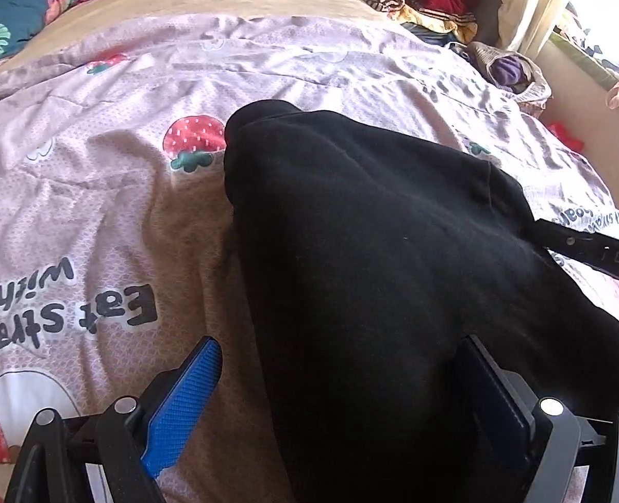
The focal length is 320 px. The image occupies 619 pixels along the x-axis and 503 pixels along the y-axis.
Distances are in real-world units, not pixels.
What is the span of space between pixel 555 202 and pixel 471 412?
30.8cm

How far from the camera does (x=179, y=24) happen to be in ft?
1.134

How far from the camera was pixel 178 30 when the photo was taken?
1.147ft

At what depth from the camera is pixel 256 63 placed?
338 millimetres

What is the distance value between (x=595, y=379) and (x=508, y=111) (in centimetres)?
45.1

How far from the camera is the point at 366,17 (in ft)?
2.148

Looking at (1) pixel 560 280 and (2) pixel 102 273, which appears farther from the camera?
(2) pixel 102 273

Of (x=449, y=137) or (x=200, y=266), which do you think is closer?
(x=200, y=266)

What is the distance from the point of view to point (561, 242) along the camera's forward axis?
15.4cm

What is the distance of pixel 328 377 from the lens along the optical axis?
0.307 feet

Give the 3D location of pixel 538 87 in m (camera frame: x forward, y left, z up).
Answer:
(1.008, -1.003, 0.752)

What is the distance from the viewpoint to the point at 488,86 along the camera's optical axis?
469 mm

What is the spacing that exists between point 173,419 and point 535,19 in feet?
6.235

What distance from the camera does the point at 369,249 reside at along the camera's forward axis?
12.0 centimetres

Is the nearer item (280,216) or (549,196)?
(280,216)

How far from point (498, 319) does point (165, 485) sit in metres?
0.159

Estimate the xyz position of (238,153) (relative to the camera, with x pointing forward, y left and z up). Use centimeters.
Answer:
(16.1, 3.8, 5.2)

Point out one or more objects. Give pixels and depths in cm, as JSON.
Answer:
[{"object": "black garment", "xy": [389, 290], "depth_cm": 11.1}]
